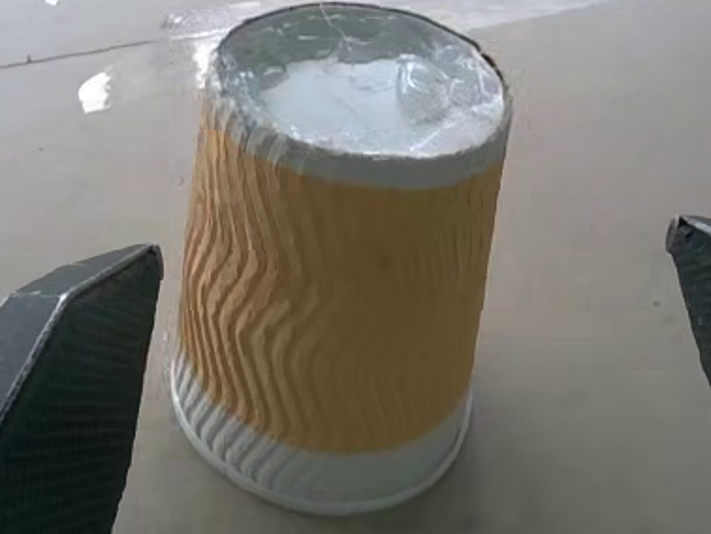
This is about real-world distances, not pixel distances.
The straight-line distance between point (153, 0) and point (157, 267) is 238 mm.
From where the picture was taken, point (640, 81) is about 297 mm away.
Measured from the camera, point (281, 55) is 124 mm away.
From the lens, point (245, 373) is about 133 mm away.
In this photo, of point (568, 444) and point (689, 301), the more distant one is point (568, 444).
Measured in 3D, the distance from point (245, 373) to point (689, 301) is 74 mm.
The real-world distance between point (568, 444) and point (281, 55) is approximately 105 mm.
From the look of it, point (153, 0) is 307 mm from the camera.
